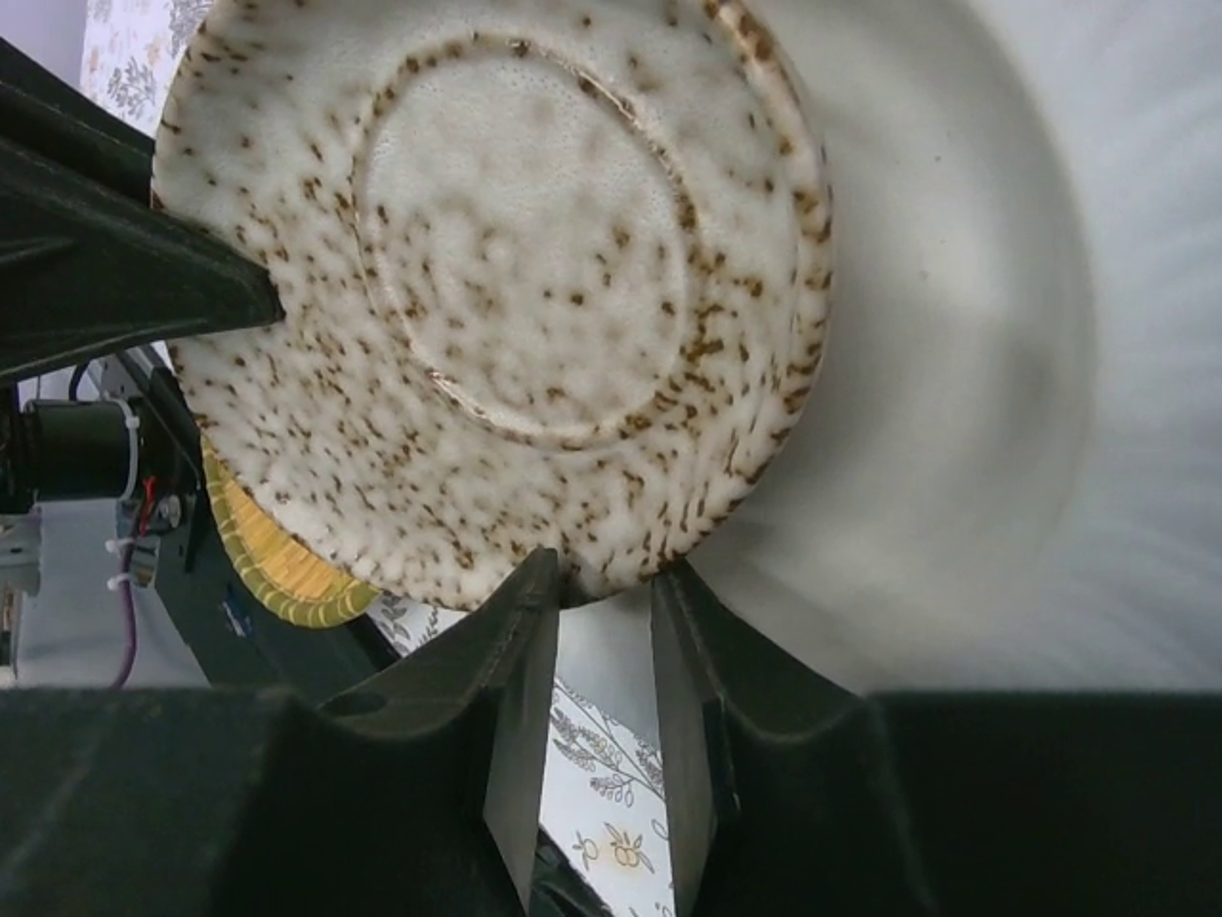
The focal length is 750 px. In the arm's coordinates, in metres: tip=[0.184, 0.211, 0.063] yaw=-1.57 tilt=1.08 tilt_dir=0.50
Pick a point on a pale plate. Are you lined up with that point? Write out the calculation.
Pale plate: at (986, 507)
Going straight down, the gripper lands at: (604, 563)
Error right in the image ≈ 0.057 m
Error up in the image ≈ 0.011 m
Image right, in the arm's axes = (cos(yaw), sin(yaw)) = (cos(-1.57), sin(-1.57)) = (0.001, -1.000)
Image up, in the arm's axes = (-sin(yaw), cos(yaw)) = (1.000, 0.001)
Move = error right × image right + error up × image up = 0.057 × (0.001, -1.000) + 0.011 × (1.000, 0.001) = (0.011, -0.057) m
Goal = tip + move = (0.184, 0.211) + (0.011, -0.057) = (0.195, 0.154) m
Distance to move = √(0.011² + (-0.057)²) = 0.058 m
Lined up (within 0.02 m)? 0.058 ≥ 0.02, so no
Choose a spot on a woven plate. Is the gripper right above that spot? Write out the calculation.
Woven plate: at (302, 591)
Going straight down, the gripper lands at: (604, 563)
Error right in the image ≈ -0.185 m
Error up in the image ≈ -0.028 m
Image right, in the arm's axes = (cos(yaw), sin(yaw)) = (cos(-1.57), sin(-1.57)) = (0.001, -1.000)
Image up, in the arm's axes = (-sin(yaw), cos(yaw)) = (1.000, 0.001)
Move = error right × image right + error up × image up = -0.185 × (0.001, -1.000) + (-0.028) × (1.000, 0.001) = (-0.028, 0.185) m
Goal = tip + move = (0.184, 0.211) + (-0.028, 0.185) = (0.156, 0.396) m
Distance to move = √((-0.028)² + 0.185²) = 0.187 m
Lined up (within 0.02 m)? 0.187 ≥ 0.02, so no
